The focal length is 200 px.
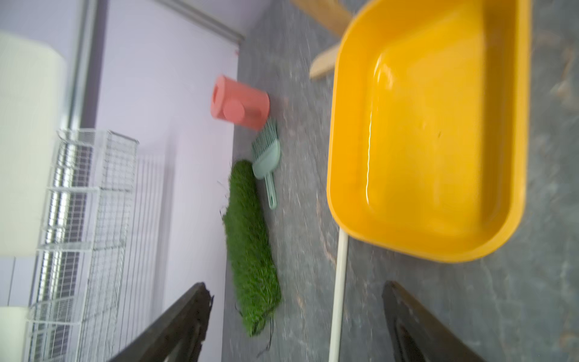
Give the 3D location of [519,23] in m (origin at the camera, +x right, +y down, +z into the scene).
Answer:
(0.150, -0.095, 0.134)

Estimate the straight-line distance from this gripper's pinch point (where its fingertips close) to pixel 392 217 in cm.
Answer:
19.5

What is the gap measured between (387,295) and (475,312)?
0.17 meters

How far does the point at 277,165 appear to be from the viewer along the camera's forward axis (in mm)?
463

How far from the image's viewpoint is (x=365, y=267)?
0.901 ft

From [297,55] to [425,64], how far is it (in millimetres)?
282

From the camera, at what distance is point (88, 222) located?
49.2 centimetres

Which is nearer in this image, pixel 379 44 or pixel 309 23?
pixel 379 44

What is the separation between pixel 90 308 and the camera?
48.5 centimetres

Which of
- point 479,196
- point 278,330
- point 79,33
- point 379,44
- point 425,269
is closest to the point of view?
point 479,196

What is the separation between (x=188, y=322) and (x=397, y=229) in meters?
0.23

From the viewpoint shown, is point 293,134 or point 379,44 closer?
point 379,44

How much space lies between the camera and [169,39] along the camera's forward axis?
2.080 feet

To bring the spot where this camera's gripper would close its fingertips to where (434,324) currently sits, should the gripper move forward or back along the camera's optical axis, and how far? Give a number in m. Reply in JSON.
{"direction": "back", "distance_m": 0.027}

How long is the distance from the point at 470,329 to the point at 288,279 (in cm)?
28.0

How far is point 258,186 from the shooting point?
1.716 ft

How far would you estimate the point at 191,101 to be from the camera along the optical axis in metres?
0.66

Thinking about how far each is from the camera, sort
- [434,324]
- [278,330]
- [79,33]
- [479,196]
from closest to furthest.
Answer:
[434,324] < [479,196] < [278,330] < [79,33]

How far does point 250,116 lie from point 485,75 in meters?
0.41

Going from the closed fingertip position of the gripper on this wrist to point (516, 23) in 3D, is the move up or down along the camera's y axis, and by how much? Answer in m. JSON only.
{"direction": "up", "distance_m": 0.149}

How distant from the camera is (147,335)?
64 mm

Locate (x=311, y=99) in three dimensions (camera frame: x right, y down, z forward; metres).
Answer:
(0.038, -0.143, 0.392)

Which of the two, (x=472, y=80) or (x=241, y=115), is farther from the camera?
(x=241, y=115)

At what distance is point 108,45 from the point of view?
0.55 metres

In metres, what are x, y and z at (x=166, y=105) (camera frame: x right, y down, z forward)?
(-0.381, -0.208, 0.619)

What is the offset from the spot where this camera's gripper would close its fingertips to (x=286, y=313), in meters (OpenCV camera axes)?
(-0.011, 0.195, 0.299)

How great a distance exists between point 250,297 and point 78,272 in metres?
0.43
